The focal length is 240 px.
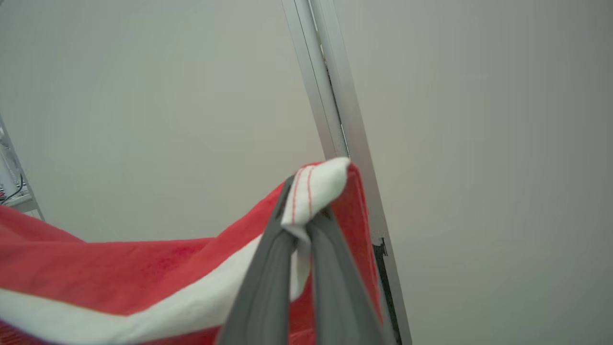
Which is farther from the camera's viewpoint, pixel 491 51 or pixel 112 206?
pixel 112 206

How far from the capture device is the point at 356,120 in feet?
1.161

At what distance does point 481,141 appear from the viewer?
30.9cm

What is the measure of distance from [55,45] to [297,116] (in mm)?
556

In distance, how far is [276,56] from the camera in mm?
370

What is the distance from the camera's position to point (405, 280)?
39.0 cm

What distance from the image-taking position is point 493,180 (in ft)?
1.034

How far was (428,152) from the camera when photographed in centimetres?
33.2

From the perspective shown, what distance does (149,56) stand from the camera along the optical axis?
443 mm

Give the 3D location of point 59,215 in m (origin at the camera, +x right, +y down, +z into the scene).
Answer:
(-0.745, 0.141, 0.678)

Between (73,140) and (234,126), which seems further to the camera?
(73,140)

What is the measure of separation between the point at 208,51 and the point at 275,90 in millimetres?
142

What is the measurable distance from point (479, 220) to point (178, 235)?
58.0cm

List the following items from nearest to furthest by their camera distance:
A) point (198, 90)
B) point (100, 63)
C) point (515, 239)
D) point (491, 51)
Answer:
point (491, 51) < point (515, 239) < point (198, 90) < point (100, 63)

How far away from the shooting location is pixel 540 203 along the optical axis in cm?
30.4

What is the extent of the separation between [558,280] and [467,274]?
0.122 metres

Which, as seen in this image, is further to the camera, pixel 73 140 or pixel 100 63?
pixel 73 140

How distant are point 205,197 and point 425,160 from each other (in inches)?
16.11

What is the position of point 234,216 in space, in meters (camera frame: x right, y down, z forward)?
(-0.140, 0.093, 0.466)

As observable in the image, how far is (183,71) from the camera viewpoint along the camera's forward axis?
42.7 centimetres

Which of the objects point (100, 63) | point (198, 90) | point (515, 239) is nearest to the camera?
point (515, 239)

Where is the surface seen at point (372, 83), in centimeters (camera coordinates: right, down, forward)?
(9.7, -12.4, 33.6)

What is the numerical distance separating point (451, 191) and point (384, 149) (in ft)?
0.372
